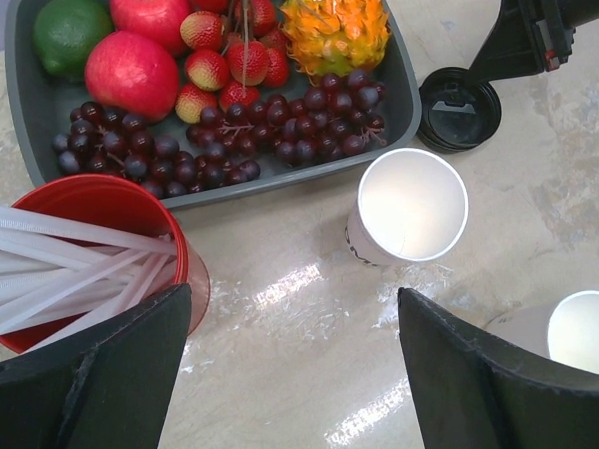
what depth is the spot at pixel <592, 205> at
Report lengths in centimeters. Format: JSON
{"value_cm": 43.4}

Distance from camera to the spot at pixel <286, 351>: does it exceed 30 cm? Format: JSON
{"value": true}

distance camera the spot at pixel <333, 240>
Report lengths in centimeters. Format: JSON
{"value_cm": 39.2}

